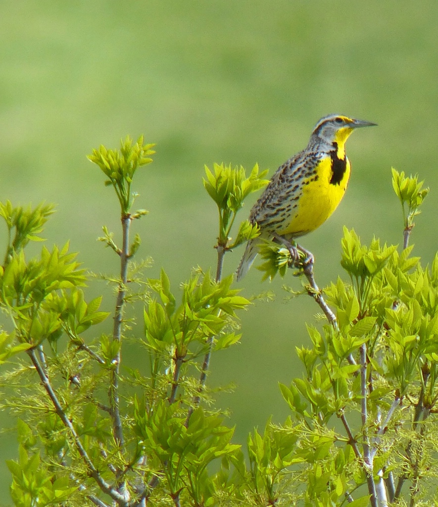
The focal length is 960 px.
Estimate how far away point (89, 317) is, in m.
0.933
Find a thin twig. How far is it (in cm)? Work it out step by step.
Location: (119, 331)
Endpoints: (119, 446), (126, 213)
Size in pixels = sqrt((126 - 119)^2 + (446 - 213)^2) = 233 px
Real size: about 23.1 cm
Depth = focal length * real size / size in pixels = 960 * 23.1 / 233 = 95.2 cm
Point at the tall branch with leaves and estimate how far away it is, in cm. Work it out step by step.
Location: (121, 184)
Endpoints: (121, 450), (125, 138)
Size in pixels = sqrt((125 - 121)^2 + (450 - 138)^2) = 312 px
Real size: about 31.6 cm
Depth = focal length * real size / size in pixels = 960 * 31.6 / 312 = 97.2 cm
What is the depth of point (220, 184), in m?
0.983
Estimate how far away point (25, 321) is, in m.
0.897
